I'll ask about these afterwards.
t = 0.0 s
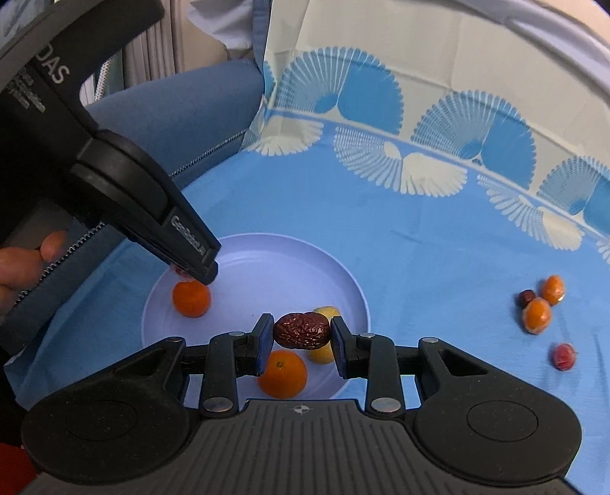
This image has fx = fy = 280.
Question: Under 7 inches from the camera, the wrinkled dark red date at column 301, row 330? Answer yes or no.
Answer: yes

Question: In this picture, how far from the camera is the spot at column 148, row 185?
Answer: The range from the camera to the spot at column 148, row 185 is 3.3 inches.

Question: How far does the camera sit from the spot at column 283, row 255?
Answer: The spot at column 283, row 255 lies at roughly 11.9 inches from the camera.

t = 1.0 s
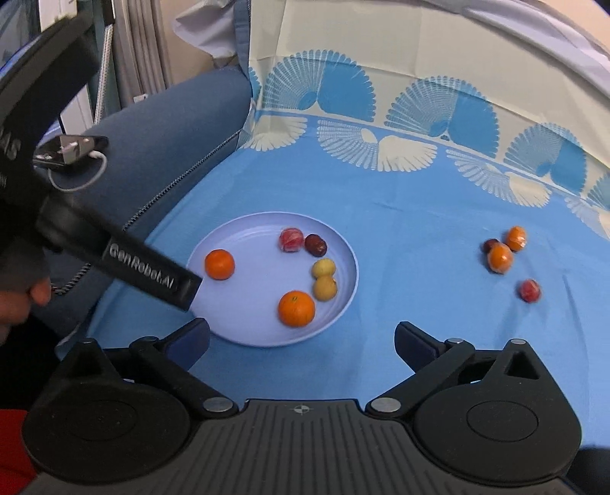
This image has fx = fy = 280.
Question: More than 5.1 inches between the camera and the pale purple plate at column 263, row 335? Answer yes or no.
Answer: yes

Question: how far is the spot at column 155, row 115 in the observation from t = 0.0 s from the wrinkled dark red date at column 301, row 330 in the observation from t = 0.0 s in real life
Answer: distance from the wrinkled dark red date at column 301, row 330 in the observation from t = 0.0 s to the spot at column 155, row 115 in the observation from t = 0.0 s is roughly 14.3 inches

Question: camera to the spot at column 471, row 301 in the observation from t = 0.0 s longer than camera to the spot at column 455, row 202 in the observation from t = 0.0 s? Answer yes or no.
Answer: no

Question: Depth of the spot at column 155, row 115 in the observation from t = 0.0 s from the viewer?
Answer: The z-distance from the camera to the spot at column 155, row 115 in the observation from t = 0.0 s is 12.8 inches.

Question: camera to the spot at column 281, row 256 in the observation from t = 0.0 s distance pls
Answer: The spot at column 281, row 256 in the observation from t = 0.0 s appears at a camera distance of 11.9 inches.

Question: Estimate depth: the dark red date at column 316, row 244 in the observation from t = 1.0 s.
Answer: The depth at the dark red date at column 316, row 244 in the observation from t = 1.0 s is 13.9 inches.

